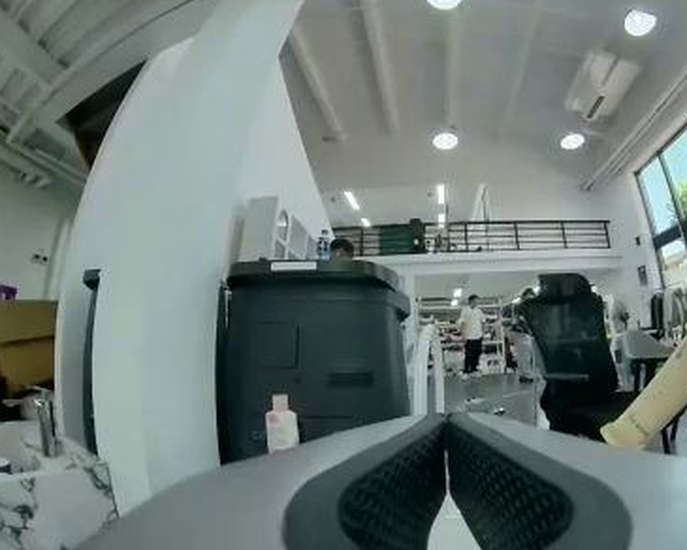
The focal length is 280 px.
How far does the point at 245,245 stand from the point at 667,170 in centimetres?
711.5

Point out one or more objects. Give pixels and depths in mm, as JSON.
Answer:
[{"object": "toothbrush", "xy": [680, 372], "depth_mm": 124}]

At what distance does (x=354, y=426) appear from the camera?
711mm

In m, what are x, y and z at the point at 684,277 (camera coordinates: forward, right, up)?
(2.745, 6.062, -0.034)

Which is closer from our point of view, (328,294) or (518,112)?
(328,294)

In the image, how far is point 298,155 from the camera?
119.82 inches

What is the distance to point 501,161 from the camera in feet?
18.236

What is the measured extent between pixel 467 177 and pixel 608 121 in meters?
3.483

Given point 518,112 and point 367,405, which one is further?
point 518,112

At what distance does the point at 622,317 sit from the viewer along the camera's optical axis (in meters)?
3.755

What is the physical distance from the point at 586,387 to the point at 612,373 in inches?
7.37

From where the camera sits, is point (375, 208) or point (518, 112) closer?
point (518, 112)

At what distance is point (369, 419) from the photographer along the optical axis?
2.352ft

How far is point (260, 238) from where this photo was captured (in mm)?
2145

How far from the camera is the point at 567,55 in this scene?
314.9 cm

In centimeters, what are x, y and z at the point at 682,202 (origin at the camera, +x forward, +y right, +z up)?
(270.0, 601.4, 146.4)

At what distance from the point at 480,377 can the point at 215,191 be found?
5385 millimetres

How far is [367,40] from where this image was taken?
4308 millimetres
